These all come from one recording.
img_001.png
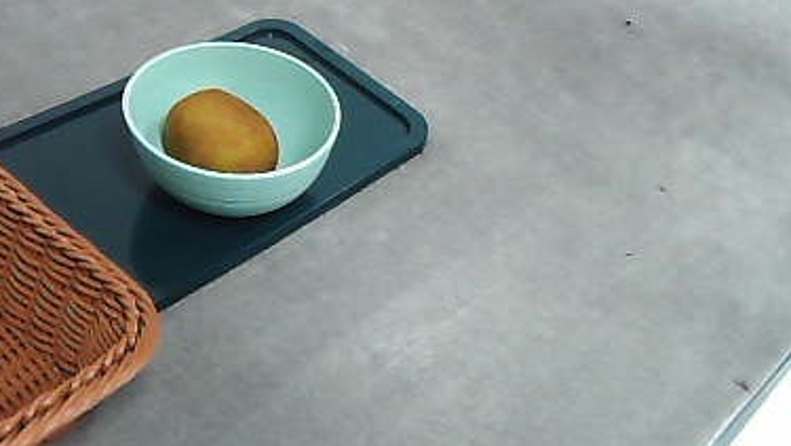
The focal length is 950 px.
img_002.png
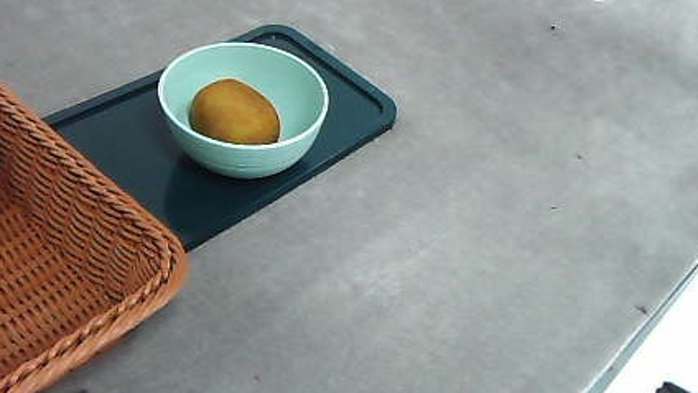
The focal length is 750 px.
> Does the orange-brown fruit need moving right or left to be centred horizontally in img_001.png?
Right.
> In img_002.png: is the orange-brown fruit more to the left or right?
Left.
